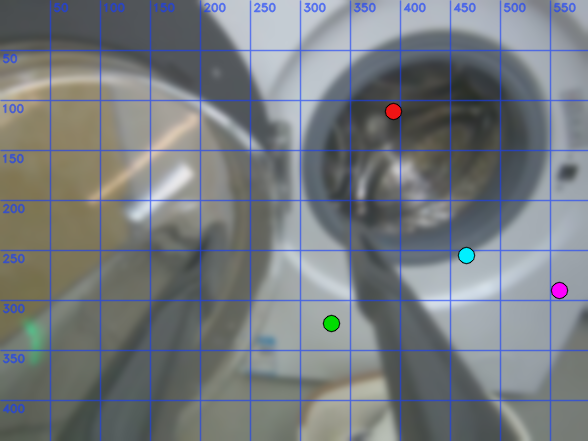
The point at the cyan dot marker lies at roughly 48.0 cm from the camera.
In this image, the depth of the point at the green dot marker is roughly 54.3 cm.
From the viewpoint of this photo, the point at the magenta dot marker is 46.8 cm away.
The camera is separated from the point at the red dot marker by 73.8 cm.
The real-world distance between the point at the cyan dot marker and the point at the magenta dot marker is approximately 16.0 cm.
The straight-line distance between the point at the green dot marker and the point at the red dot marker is 53.0 cm.
